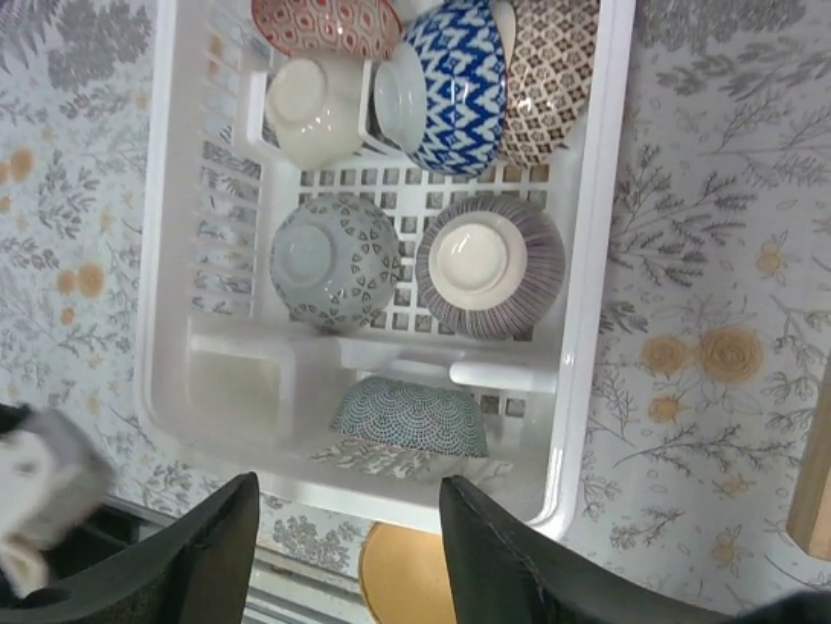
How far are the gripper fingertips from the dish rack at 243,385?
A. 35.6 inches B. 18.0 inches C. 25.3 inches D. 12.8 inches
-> D.
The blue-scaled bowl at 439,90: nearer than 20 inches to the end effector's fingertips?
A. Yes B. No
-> A.
